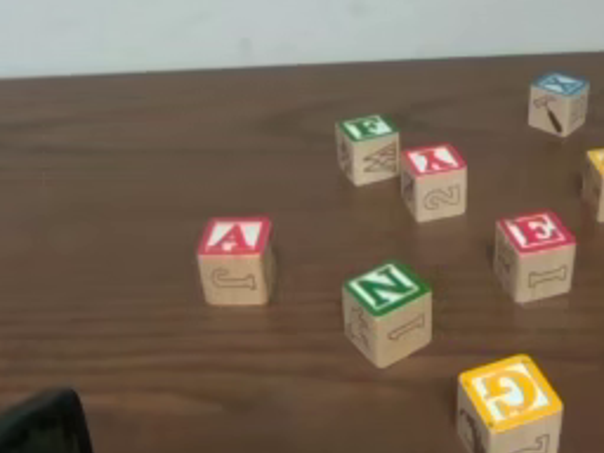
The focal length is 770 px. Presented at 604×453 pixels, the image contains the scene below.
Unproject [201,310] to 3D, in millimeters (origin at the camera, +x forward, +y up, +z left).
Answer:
(386, -39, 45)

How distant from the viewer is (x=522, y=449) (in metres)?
0.277

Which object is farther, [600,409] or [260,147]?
[260,147]

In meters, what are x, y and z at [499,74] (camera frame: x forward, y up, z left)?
(0.577, 0.119, -0.153)

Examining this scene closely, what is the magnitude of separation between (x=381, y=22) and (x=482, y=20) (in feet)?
0.265

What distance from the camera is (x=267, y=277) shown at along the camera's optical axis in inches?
14.86

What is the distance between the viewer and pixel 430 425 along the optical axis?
0.310 metres

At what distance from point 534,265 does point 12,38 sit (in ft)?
1.471

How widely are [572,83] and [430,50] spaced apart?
148 mm

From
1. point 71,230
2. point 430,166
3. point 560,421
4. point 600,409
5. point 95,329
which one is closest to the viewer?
point 560,421

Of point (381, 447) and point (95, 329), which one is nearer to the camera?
point (381, 447)

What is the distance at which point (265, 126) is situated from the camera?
535 mm

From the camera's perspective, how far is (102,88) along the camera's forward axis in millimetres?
608

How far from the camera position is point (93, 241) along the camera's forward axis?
442 mm

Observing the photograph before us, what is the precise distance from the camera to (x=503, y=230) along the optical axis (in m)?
0.361

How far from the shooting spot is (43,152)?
532mm

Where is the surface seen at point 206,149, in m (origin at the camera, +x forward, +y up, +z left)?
(0.514, 0.050, 0.059)

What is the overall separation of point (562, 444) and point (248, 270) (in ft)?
0.528

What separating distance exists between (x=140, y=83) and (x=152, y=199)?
17.3 cm

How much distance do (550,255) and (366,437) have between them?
0.119 metres

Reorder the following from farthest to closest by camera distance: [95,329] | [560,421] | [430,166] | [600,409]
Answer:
1. [430,166]
2. [95,329]
3. [600,409]
4. [560,421]

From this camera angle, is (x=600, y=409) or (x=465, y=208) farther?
(x=465, y=208)

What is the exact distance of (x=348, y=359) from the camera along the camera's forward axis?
13.66 inches
